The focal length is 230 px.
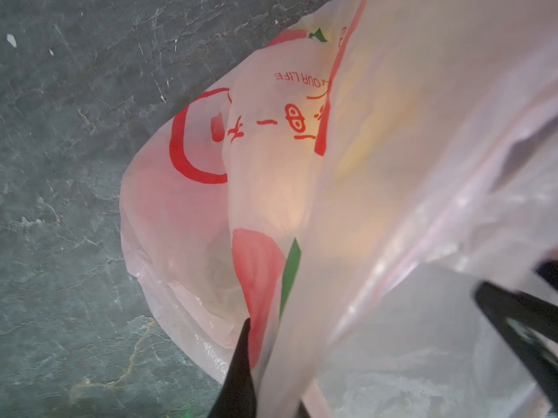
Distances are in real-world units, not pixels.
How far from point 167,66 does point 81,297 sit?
0.741 ft

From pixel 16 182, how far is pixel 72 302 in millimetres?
119

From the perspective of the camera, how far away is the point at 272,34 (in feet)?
0.648

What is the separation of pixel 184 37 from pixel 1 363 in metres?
0.357

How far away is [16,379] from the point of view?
0.230 metres

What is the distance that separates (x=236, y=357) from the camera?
75 millimetres

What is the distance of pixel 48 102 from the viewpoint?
0.188m

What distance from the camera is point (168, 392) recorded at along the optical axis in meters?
0.248

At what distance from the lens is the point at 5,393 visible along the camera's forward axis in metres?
0.231

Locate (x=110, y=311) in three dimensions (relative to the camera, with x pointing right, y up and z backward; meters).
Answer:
(-0.171, -0.097, -0.227)

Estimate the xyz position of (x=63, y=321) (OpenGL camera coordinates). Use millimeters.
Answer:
(-219, -107, -224)

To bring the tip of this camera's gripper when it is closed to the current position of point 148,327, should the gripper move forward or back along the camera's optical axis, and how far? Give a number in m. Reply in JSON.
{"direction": "forward", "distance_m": 0.138}

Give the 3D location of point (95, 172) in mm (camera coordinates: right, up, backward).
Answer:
(-171, 32, -202)

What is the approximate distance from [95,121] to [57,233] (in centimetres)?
10.9

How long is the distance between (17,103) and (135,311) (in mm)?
209

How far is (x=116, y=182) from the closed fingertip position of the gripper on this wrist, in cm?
19.3

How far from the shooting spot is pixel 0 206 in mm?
199

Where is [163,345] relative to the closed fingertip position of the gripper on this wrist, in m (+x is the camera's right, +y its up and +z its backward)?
(-0.111, -0.085, -0.143)

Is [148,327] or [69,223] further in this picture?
[148,327]

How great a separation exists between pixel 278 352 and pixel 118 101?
228 mm

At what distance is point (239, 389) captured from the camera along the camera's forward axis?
0.064m

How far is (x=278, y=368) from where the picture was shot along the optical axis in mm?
71

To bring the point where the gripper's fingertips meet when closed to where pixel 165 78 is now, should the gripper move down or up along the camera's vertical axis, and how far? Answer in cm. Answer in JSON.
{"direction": "up", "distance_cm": 15.5}

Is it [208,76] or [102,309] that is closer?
[208,76]

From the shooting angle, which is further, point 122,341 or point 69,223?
point 122,341
